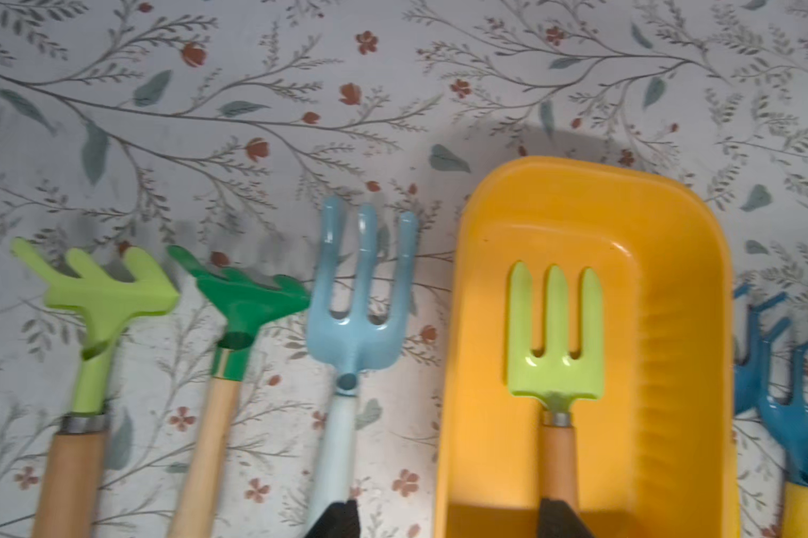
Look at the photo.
Sweeping left in the camera image, does the gripper travel away from or toward the pale-blue fork seen at 361,307? Answer: toward
Swiping the pale-blue fork seen at 361,307 toward the gripper: left or right, from the camera's view? Answer: right
Do you disagree or agree: the gripper isn't to the left of the hand rake seen at 555,329 in the wrist camera image. Answer: disagree
